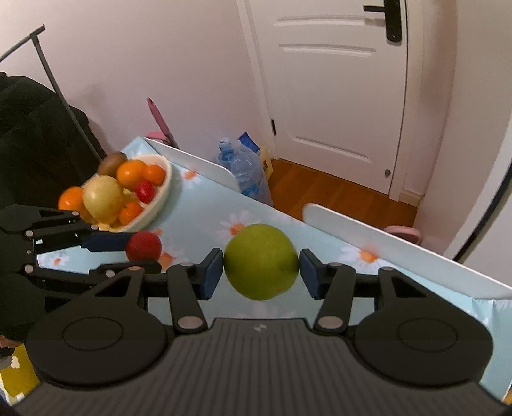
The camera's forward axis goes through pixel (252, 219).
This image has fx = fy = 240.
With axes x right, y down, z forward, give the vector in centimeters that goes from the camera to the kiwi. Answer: (-26.4, -5.5, 36.0)
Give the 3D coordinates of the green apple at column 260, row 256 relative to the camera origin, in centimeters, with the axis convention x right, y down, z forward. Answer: (0.1, 3.2, 12.4)
